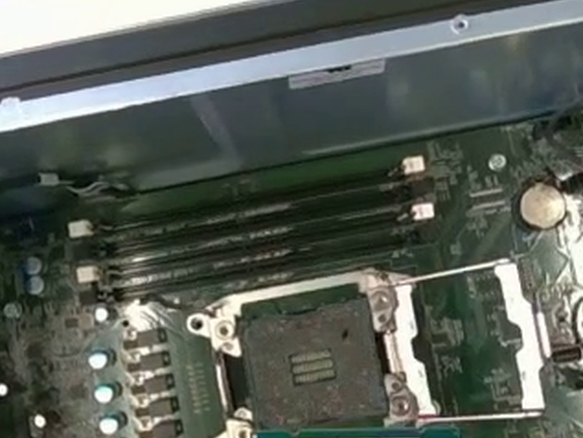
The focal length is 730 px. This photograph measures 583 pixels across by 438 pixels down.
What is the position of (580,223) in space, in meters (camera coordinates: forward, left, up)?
(0.323, -0.129, -0.002)

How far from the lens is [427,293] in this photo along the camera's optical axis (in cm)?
32.3

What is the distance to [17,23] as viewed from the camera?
1.213 feet

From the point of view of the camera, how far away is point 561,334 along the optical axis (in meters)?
0.318

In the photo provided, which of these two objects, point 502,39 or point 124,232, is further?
point 124,232

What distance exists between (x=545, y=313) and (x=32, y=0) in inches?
11.41

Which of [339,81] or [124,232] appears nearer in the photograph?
[339,81]

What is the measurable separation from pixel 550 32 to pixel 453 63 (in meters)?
0.042

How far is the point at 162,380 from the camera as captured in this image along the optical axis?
0.319 m

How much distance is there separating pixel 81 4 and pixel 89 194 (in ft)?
0.354

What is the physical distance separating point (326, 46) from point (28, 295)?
21.0 centimetres

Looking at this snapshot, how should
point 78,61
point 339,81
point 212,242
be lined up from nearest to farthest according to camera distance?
point 78,61 < point 339,81 < point 212,242

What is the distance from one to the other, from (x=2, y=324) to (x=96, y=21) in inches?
6.06

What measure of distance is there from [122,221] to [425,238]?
136 mm

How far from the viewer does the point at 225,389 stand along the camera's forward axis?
1.041 feet

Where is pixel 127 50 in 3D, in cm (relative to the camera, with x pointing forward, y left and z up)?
(18.6, 4.1, 4.2)

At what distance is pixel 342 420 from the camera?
1.035 ft

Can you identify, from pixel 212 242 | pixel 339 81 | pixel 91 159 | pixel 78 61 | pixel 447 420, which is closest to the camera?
pixel 78 61

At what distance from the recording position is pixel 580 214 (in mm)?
323

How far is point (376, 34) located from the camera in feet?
0.605

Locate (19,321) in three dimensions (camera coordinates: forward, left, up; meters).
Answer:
(0.331, 0.123, -0.046)

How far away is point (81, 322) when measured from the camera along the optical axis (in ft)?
1.078

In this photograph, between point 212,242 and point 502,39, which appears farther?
point 212,242
